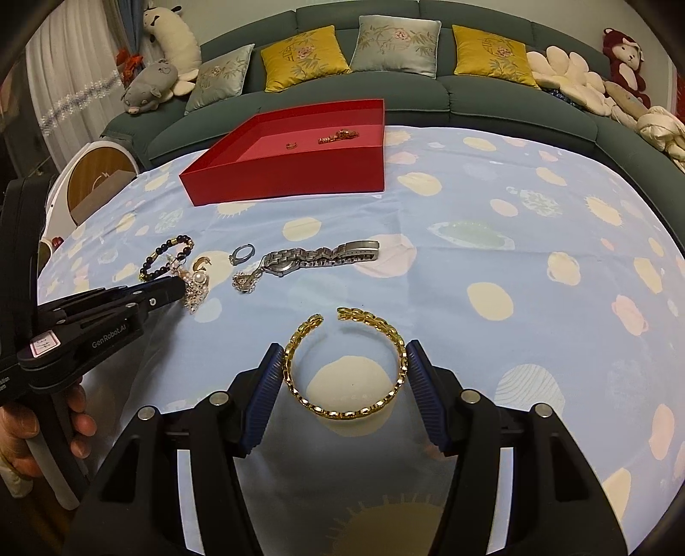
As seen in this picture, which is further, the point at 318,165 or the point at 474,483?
the point at 318,165

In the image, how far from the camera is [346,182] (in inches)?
9.76

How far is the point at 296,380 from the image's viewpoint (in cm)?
14.1

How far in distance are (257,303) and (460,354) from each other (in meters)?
0.138

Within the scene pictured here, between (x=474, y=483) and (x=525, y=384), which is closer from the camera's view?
(x=474, y=483)

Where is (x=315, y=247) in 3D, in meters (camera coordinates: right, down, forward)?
(-0.022, -0.024, 0.210)

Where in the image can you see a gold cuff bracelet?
[347,364]

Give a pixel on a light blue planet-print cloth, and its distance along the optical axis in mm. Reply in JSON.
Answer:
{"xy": [513, 257], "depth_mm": 175}

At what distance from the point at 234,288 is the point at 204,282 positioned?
1.39 inches

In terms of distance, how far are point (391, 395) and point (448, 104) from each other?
0.954 meters

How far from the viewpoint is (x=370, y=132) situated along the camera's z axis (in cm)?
37.5

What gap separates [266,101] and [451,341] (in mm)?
1116

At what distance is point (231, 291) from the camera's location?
19.1 cm

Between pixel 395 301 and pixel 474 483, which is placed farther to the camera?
pixel 395 301

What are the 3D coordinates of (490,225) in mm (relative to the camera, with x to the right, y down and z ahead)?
(129, -46, 202)

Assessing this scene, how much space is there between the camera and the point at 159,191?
0.379 meters

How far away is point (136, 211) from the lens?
34.5cm

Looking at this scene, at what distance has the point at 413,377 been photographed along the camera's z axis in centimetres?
10.4

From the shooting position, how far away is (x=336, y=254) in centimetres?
19.8
